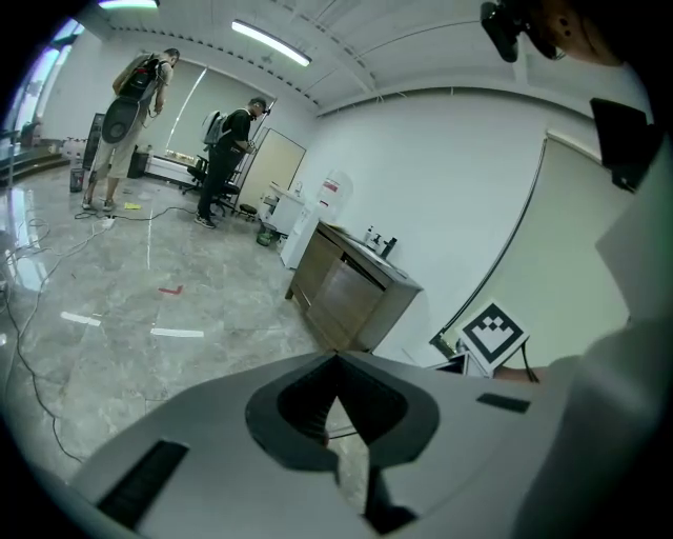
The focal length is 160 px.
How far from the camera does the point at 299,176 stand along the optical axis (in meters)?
2.971

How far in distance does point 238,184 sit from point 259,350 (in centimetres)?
332.3

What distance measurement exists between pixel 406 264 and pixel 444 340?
26.19 inches

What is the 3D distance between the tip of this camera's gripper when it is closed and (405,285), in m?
0.800

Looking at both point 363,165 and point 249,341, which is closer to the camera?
point 249,341

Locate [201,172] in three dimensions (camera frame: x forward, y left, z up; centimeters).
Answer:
(210.5, 248.4, 183.8)

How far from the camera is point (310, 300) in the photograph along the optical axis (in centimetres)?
115.3

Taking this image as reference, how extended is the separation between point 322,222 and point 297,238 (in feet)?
2.468

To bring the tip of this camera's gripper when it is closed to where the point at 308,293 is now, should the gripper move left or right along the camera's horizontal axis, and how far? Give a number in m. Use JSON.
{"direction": "left", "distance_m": 0.217}

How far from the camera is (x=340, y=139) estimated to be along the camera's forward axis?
2.128 m

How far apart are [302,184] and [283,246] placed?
1428 millimetres

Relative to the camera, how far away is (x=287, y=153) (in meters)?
2.883

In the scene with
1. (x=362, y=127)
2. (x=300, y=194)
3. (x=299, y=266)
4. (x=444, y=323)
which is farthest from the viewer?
(x=300, y=194)

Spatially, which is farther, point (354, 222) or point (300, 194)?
point (300, 194)

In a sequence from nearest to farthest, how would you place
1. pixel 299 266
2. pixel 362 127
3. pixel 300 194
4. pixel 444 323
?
pixel 444 323
pixel 299 266
pixel 362 127
pixel 300 194

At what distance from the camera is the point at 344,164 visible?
191.9cm

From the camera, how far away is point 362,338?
35.13 inches

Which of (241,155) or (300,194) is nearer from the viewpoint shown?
(241,155)

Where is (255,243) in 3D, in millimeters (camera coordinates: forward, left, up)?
(2062, 1137, 392)

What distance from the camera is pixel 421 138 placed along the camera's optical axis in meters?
1.145

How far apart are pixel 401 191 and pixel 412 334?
118.8 centimetres

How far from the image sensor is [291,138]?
282.4 centimetres

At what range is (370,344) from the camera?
42.39 inches

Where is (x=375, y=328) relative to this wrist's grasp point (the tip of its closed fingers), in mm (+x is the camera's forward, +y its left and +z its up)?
(828, -238, -303)

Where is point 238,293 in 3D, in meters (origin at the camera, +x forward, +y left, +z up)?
(1.154, 0.790, -0.173)

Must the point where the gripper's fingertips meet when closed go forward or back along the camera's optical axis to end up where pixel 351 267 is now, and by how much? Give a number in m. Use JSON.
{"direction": "forward", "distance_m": 0.786}

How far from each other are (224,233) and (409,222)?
2.189 m
